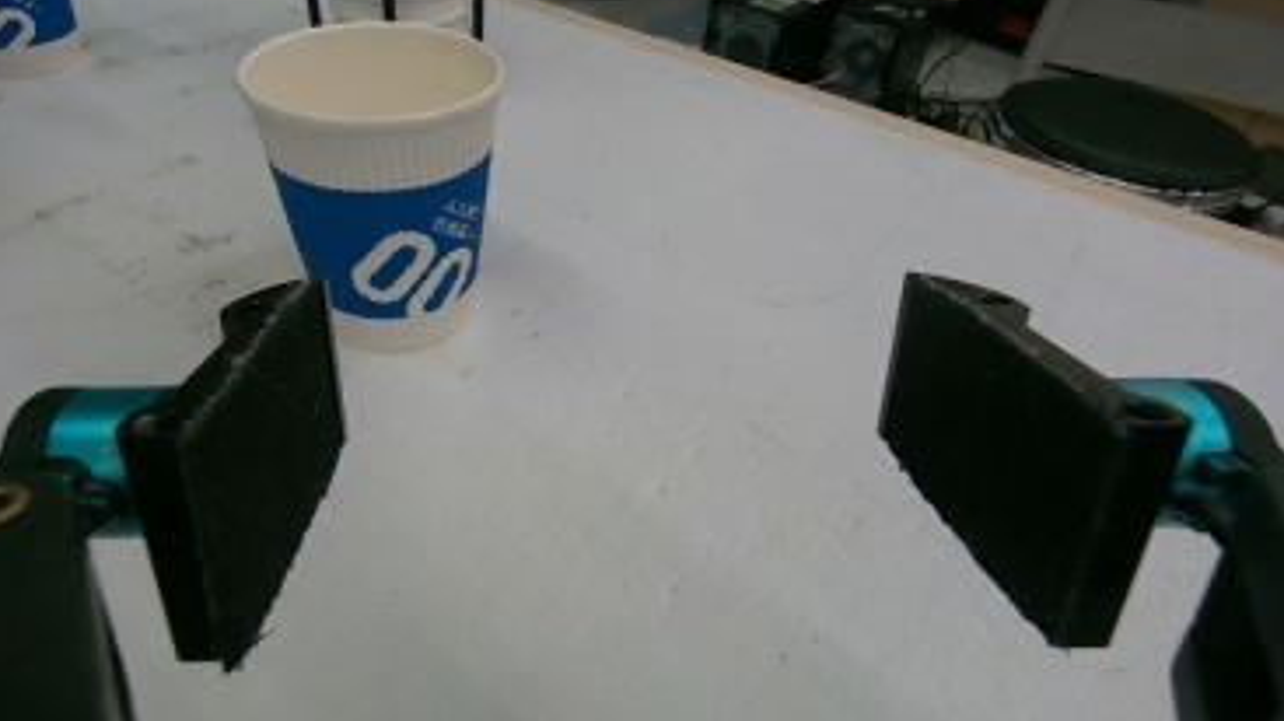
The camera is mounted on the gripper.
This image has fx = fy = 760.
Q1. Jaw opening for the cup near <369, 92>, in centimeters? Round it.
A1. 6

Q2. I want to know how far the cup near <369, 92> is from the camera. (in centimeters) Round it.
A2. 26

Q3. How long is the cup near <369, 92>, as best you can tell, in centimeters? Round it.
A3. 11

